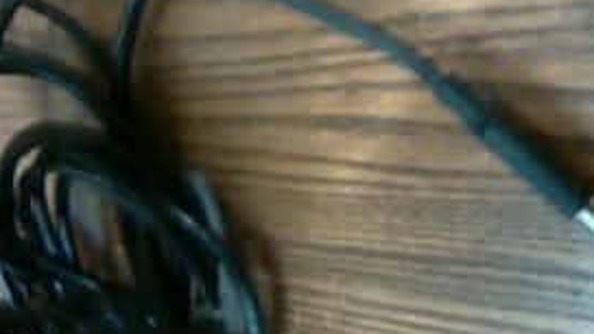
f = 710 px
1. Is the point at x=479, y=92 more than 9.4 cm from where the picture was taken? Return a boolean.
true
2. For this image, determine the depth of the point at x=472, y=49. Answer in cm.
about 13.2 cm
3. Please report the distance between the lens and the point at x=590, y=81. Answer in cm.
about 11.9 cm
